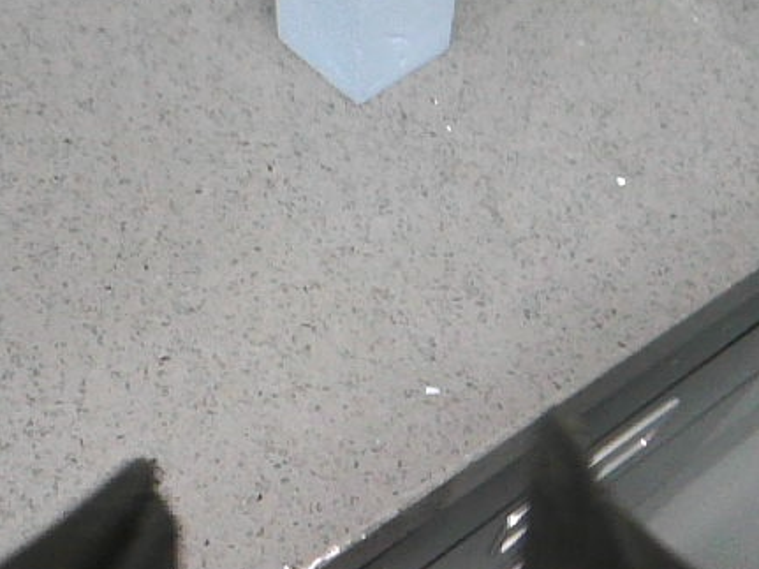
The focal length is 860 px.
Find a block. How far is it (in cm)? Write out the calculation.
Position in the image: (367, 39)
Opposite edges: (279, 24), (451, 24)
Size in pixels = 451 - 279 = 172 px
Physical size ~ 8.1 cm
Distance = focal length * physical size / size in pixels = 860 * 8.1 / 172 = 40.5 cm
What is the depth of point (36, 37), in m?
0.41
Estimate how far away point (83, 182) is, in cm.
37.1
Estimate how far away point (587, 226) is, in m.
0.37
